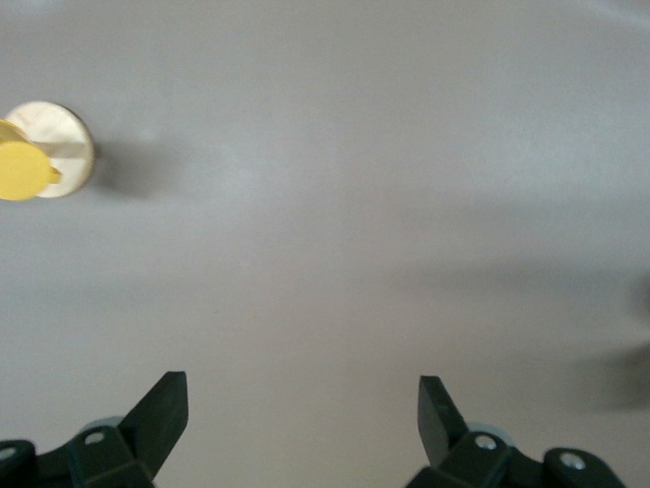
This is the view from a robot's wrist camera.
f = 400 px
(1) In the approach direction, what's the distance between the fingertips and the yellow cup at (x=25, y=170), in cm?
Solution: 26.1
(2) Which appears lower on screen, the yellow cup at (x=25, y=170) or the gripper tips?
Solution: the gripper tips
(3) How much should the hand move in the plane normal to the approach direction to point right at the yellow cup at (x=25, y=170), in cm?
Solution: left by 31.1; up by 12.3
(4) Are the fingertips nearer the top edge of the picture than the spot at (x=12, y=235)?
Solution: no
